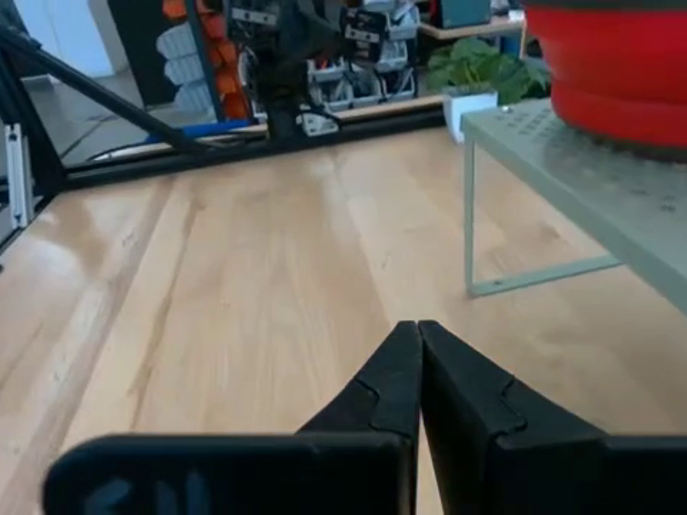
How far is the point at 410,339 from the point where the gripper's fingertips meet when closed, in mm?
16

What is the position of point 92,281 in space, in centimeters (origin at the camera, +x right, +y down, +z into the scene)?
(-26.1, 2.5, 49.6)

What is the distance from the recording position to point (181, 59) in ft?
8.656

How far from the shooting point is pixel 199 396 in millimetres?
334

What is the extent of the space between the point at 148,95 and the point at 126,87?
0.838 ft

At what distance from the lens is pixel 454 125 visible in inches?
26.61

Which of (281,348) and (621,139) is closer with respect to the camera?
(621,139)

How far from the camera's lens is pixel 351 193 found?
58.9 cm

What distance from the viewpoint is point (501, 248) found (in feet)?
1.430

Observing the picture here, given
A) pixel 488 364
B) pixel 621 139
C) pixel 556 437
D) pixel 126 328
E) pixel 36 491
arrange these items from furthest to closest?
pixel 126 328 > pixel 36 491 > pixel 621 139 > pixel 488 364 > pixel 556 437

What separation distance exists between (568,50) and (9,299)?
0.542 metres

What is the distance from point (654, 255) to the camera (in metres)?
0.149

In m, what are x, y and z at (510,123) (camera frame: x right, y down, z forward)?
(0.101, -0.081, 0.276)

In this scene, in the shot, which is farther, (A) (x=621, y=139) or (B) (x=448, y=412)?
(A) (x=621, y=139)

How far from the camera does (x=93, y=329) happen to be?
42.2 centimetres

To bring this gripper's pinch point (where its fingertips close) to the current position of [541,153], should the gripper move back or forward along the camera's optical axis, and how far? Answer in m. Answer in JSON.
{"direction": "forward", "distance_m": 0.121}

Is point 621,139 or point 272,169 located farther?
point 272,169

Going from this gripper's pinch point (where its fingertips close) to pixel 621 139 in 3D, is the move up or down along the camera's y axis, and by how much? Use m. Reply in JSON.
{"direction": "up", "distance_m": 0.075}

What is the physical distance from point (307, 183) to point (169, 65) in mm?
2443

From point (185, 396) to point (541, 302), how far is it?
0.919 feet

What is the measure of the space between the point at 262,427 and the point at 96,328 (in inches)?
8.33

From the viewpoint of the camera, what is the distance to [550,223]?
18.12 inches

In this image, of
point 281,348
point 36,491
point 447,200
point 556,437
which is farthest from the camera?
point 447,200

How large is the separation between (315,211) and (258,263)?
0.117 metres

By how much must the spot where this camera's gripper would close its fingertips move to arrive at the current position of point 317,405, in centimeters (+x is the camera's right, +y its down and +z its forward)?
(-3.4, 8.0, 20.2)

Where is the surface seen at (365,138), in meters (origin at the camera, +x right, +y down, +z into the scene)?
(0.037, -0.195, 0.759)

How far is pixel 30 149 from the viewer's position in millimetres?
695
